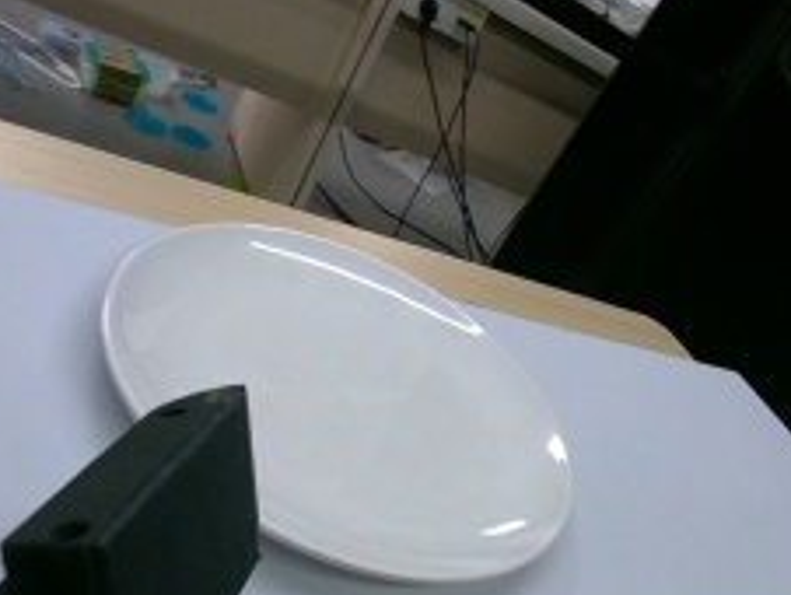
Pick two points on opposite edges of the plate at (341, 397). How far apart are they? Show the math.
True size: about 20.2 cm
Opposite edges: (109, 291), (566, 519)
Size in pixels = sqrt((566 - 109)^2 + (519 - 291)^2) = 511 px
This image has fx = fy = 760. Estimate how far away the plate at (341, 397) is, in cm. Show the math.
Distance from the camera = focal length * true size / size in pixels = 760 * 20.2 / 511 = 30.0 cm
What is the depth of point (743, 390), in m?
0.613
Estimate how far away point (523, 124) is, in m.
1.646
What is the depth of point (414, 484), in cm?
30.5
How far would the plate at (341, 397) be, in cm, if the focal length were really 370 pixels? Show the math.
Distance from the camera = focal length * true size / size in pixels = 370 * 20.2 / 511 = 14.6 cm
